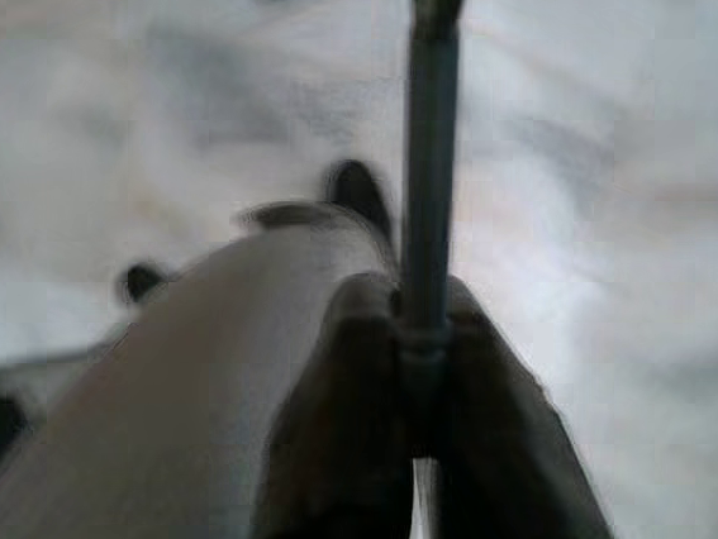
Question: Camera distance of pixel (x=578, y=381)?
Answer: 629 mm

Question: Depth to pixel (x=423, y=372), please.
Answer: 66 mm

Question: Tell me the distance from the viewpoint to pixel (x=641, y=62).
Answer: 533 mm

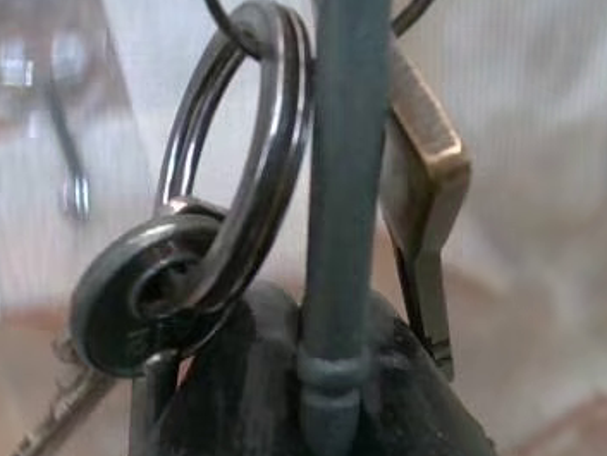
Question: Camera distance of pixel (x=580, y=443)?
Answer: 197 mm

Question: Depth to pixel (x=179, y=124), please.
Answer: 98 mm

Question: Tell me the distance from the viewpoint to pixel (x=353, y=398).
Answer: 68 mm

